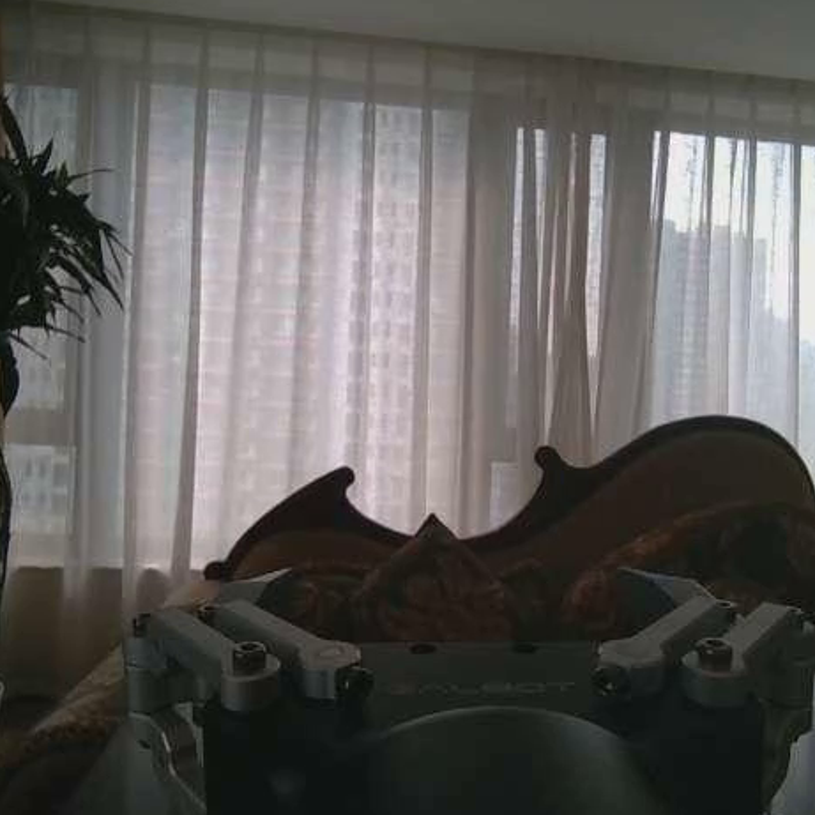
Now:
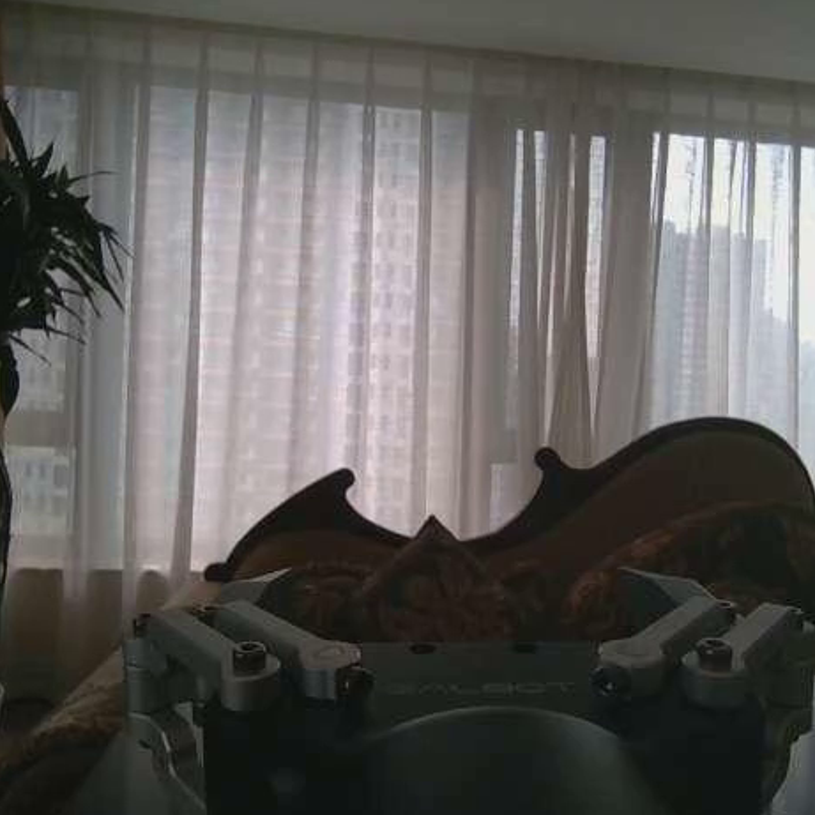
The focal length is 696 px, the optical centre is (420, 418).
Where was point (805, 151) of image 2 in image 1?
[805, 149]
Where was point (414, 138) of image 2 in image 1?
[414, 137]
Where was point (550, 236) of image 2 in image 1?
[550, 234]
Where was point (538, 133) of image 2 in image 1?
[538, 131]
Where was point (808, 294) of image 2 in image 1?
[809, 293]
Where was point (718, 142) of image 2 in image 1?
[719, 140]
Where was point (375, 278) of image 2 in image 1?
[375, 277]
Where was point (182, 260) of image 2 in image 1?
[182, 259]
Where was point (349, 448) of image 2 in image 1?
[348, 446]
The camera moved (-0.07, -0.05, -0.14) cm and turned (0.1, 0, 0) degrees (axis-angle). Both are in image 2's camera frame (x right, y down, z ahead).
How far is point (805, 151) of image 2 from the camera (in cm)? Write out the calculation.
In image 1: (805, 149)
Lens distortion: small
Corrected for the turn = (805, 149) rotated by (-0.1, 0, 0) degrees = (805, 150)
Disparity in y = 150 − 151 = -1 px, too small to triangulate
Estimated depth ≈ 260.9 cm
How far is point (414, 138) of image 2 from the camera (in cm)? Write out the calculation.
In image 1: (414, 137)
Lens distortion: small
Corrected for the turn = (414, 137) rotated by (-0.1, 0, 0) degrees = (414, 138)
Disparity in x = 414 − 414 = 0 px, too small to triangulate
Estimated depth ≈ 243.8 cm
